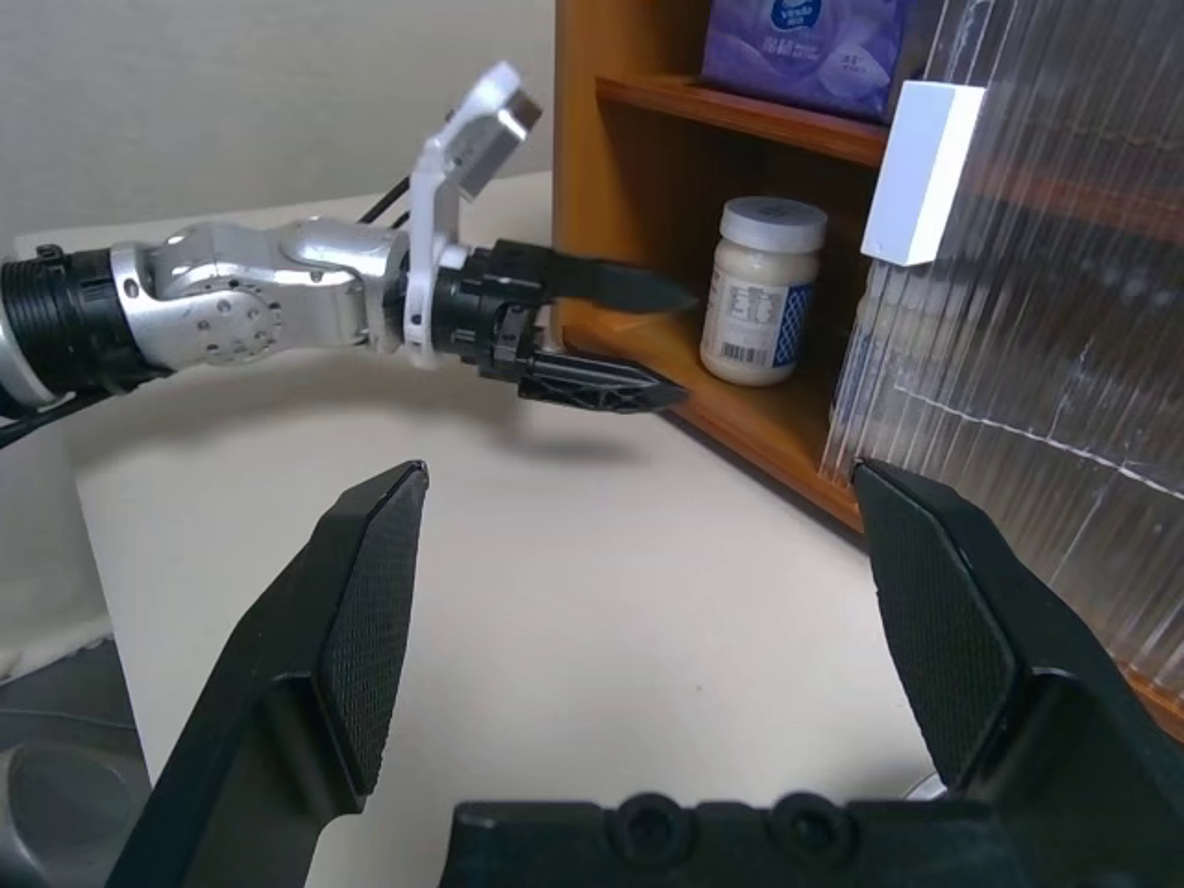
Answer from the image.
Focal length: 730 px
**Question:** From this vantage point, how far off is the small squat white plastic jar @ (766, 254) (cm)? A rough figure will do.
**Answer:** 35cm

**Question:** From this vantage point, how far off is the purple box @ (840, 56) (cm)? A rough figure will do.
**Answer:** 29cm

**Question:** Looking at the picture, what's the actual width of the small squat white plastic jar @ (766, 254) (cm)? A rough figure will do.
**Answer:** 5cm

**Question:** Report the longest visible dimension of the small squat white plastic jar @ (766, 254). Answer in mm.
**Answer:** 98mm

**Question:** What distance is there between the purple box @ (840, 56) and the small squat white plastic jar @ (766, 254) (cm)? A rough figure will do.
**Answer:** 9cm

